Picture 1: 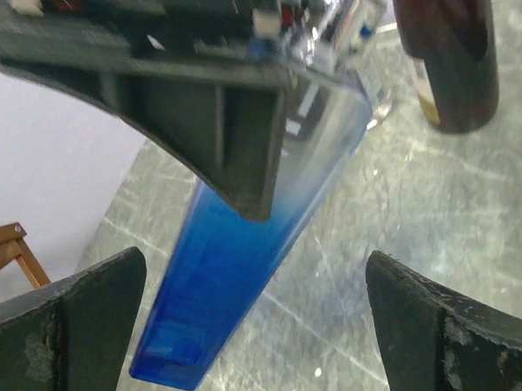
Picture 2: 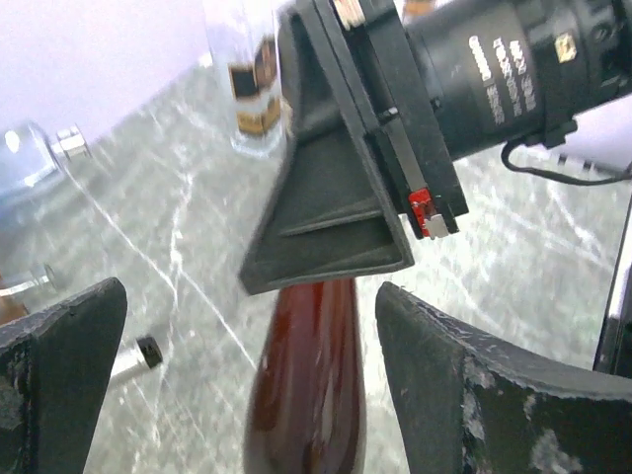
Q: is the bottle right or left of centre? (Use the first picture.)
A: right
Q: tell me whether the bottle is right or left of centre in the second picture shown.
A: left
